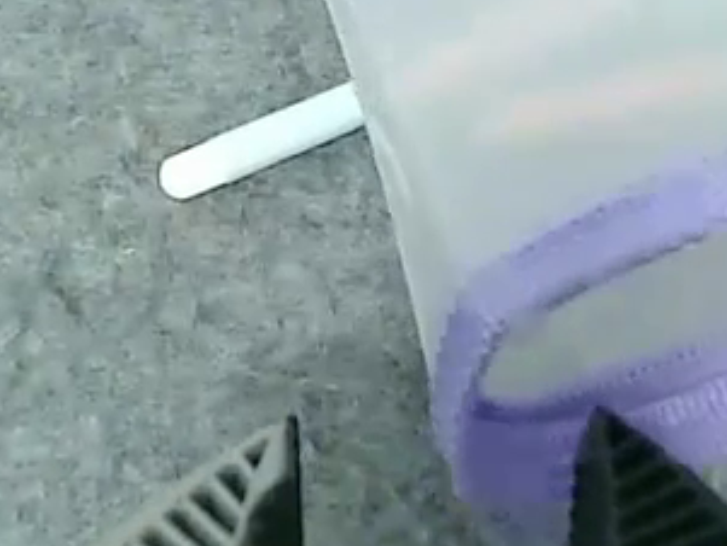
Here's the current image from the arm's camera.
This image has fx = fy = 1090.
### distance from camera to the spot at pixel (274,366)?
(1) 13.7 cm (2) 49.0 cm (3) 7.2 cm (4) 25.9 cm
4

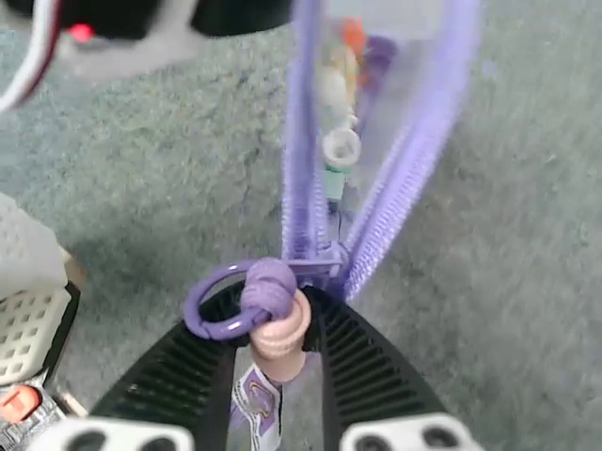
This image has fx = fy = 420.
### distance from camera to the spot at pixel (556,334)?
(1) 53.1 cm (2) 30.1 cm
2

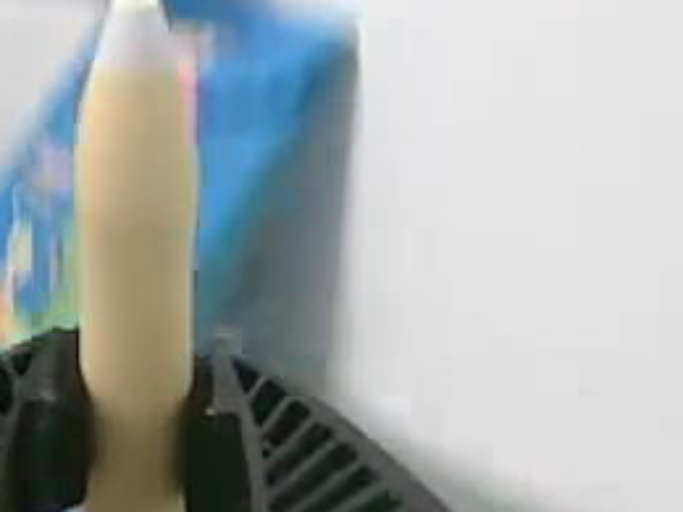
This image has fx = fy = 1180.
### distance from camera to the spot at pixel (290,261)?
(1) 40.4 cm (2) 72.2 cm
2

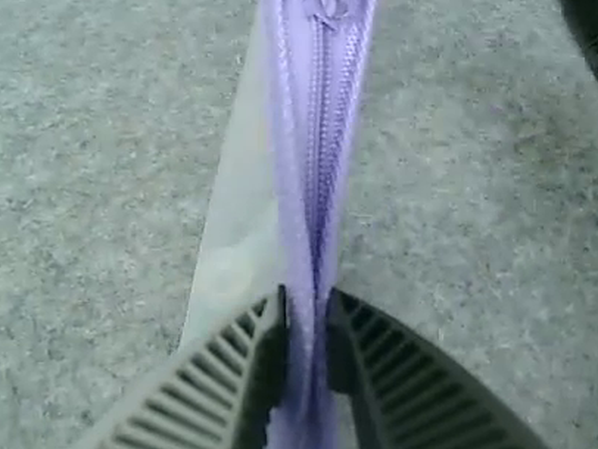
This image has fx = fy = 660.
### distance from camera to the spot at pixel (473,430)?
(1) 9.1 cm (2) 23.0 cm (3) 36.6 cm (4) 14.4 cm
1

